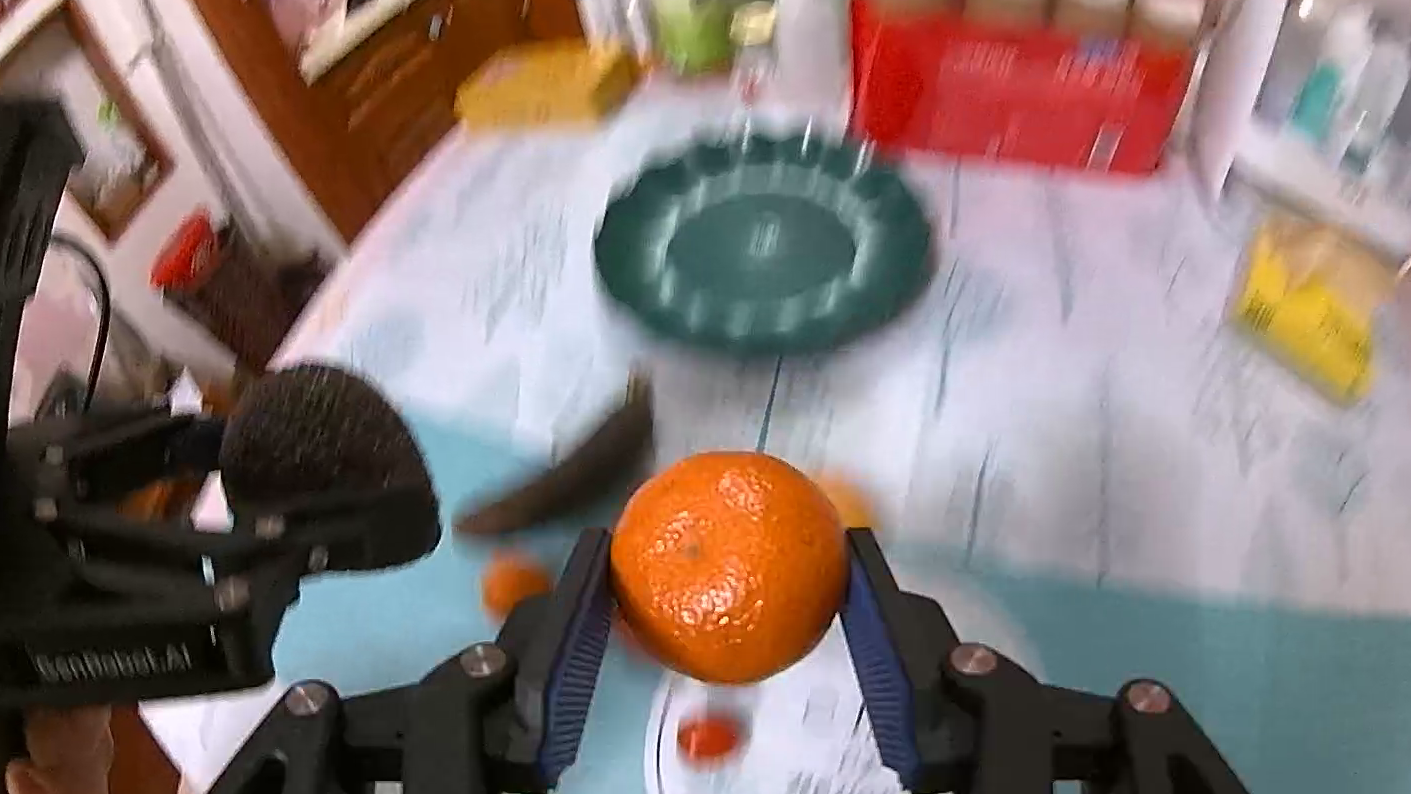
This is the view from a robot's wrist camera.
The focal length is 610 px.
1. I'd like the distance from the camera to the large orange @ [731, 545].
Approximately 10.0 centimeters.
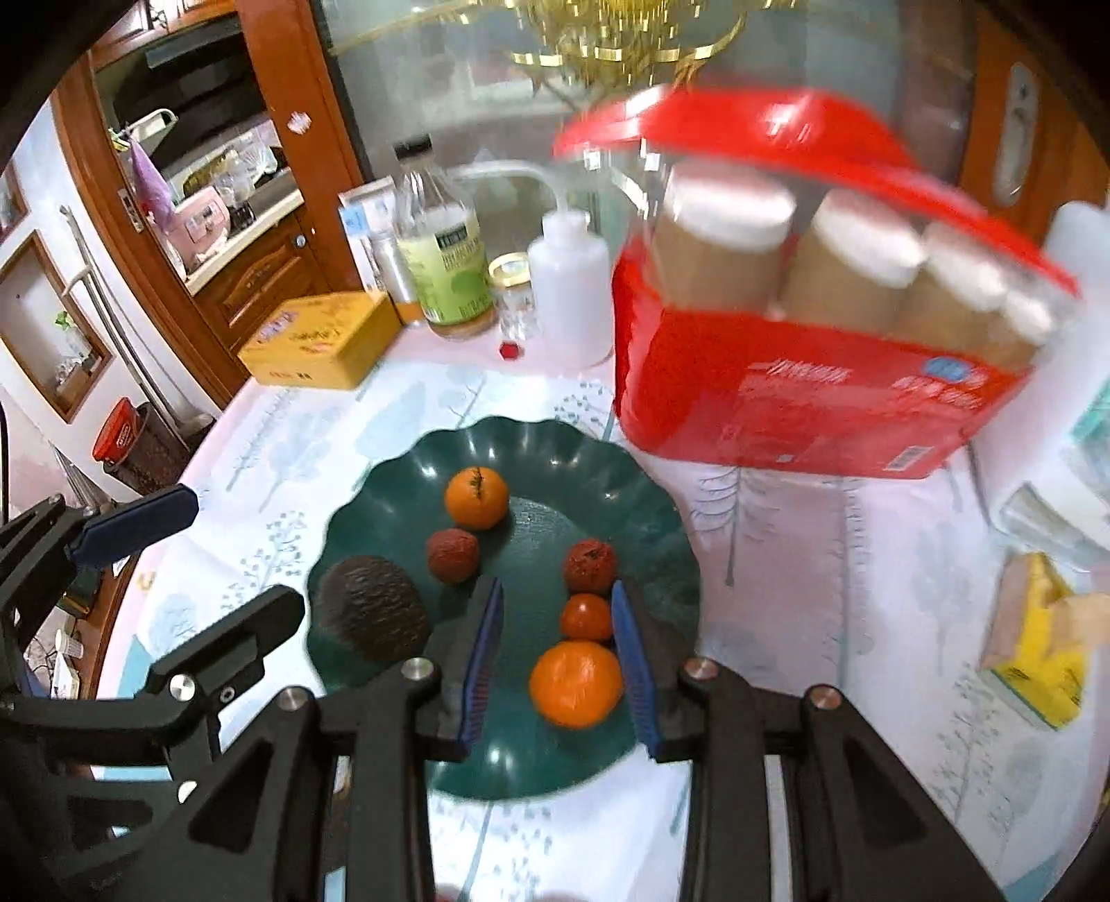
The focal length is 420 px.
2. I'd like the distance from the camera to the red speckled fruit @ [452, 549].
Approximately 23.1 centimeters.
